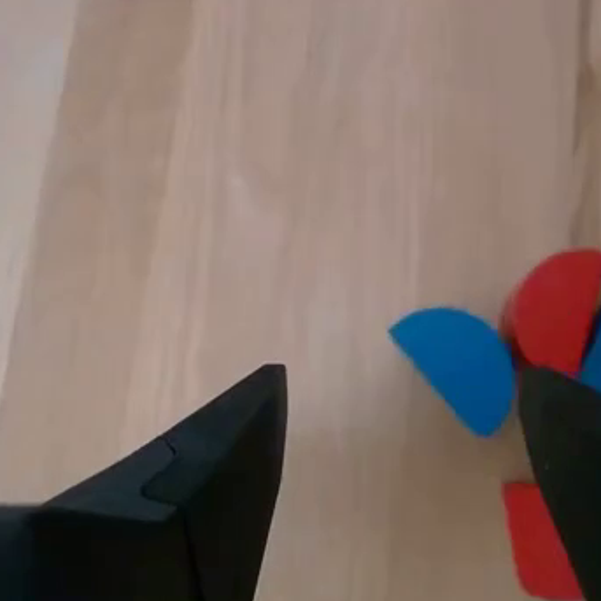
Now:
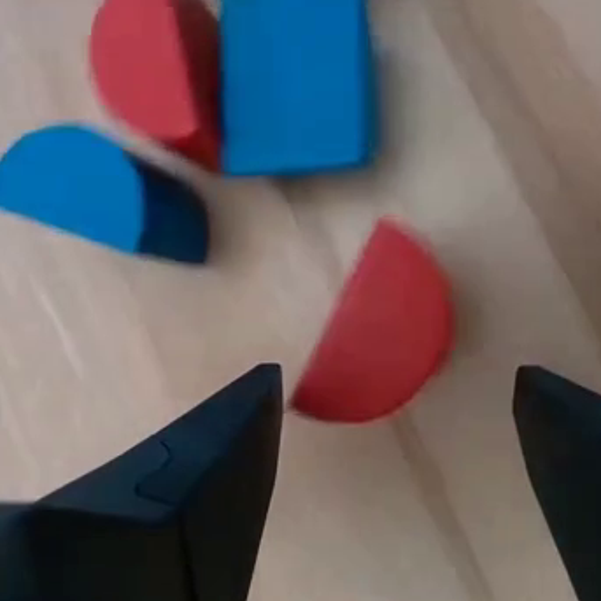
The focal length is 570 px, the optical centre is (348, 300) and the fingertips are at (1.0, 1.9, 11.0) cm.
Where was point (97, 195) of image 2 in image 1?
[468, 369]
